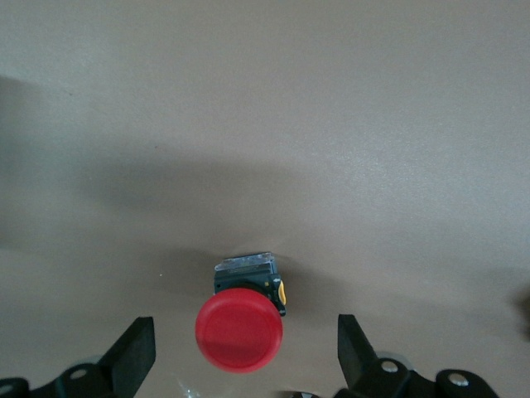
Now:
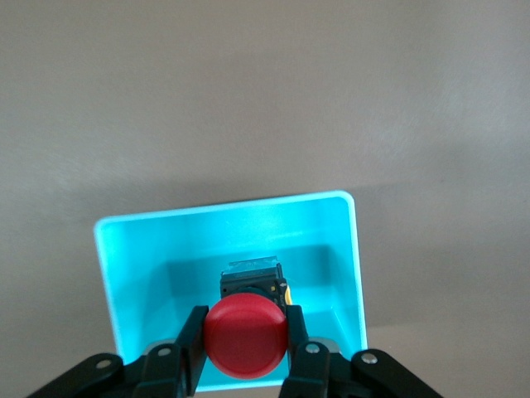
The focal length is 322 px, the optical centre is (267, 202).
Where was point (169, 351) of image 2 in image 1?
on the gripper
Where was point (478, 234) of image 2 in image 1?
[97, 167]
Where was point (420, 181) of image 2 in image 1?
[46, 85]
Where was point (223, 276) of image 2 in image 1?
moved
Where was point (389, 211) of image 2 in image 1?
[5, 108]
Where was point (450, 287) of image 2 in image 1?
[55, 218]
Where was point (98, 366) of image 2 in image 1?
on the gripper
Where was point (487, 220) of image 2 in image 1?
[110, 155]
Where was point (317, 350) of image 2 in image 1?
on the gripper
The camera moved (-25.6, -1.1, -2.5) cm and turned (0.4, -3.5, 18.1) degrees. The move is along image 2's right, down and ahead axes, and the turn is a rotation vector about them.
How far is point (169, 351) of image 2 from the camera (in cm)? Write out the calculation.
In image 1: it moves with the camera, so can't triangulate
Depth by eye ≈ 11.6 cm
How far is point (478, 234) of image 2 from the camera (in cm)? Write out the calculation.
In image 1: (97, 167)
Lens distortion: small
With the camera's turn undone = (97, 167) rotated by (-0.4, 3.5, -18.1) degrees = (119, 220)
Disparity in x = 119 − 478 = -359 px
Pixels from centre = 119 − 267 = -148 px
Depth = (focal length × move right − pixels from centre × move ahead) / disparity = (322 × (-25.6) − (-148) × (-2.5)) / (-359) = (-8243.2 − 370) / (-359) = -8613.2 / (-359) = 24.0 cm
